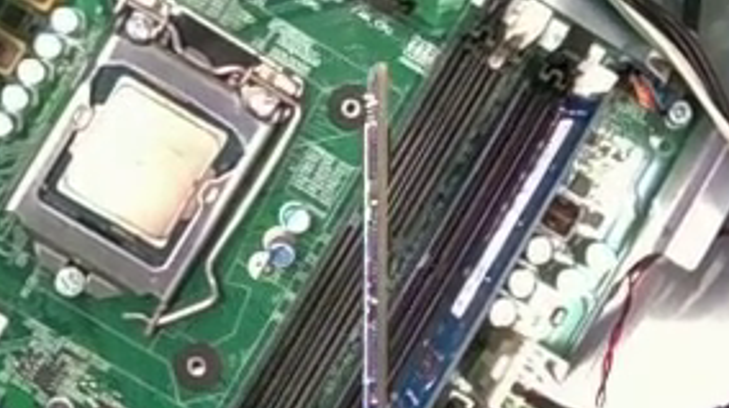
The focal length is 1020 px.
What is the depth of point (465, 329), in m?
0.232
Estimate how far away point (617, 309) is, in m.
0.272
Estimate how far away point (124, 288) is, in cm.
24.9
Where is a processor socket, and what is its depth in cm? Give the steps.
Location: (180, 119)
Endpoints: (85, 268), (225, 35)
Size in the image = sqrt((225 - 85)^2 + (268 - 35)^2) = 272 px
Real size: about 6.6 cm
Distance from the camera = focal length * real size / size in the image = 1020 * 6.6 / 272 = 24.8 cm
